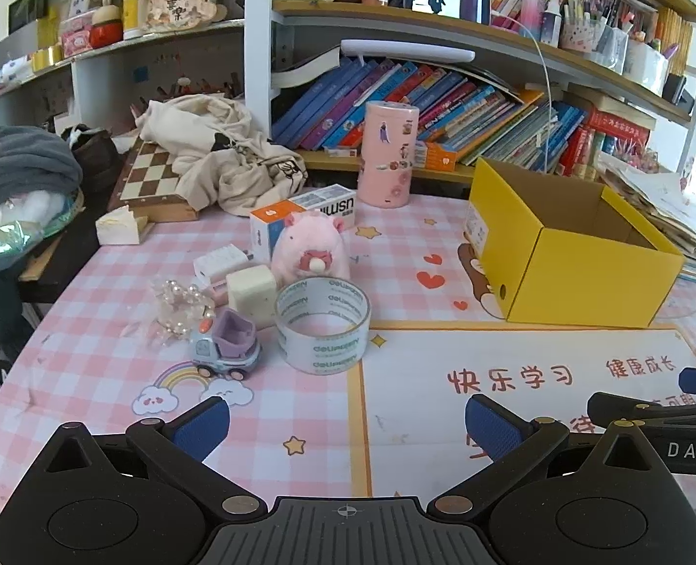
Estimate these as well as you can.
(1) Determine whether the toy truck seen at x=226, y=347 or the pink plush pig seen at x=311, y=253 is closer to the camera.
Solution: toy truck
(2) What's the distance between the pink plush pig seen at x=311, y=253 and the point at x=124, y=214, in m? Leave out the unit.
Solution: 0.317
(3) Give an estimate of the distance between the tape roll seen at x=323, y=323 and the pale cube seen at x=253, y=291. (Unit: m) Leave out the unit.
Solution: 0.078
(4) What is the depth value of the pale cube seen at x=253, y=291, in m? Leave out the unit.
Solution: 0.313
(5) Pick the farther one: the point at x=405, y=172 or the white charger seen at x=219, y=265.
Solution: point at x=405, y=172
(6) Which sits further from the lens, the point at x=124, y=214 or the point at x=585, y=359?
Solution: point at x=124, y=214
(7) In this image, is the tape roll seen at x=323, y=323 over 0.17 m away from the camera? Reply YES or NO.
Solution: YES.
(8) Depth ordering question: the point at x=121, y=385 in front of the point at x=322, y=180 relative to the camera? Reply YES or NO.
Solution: YES.
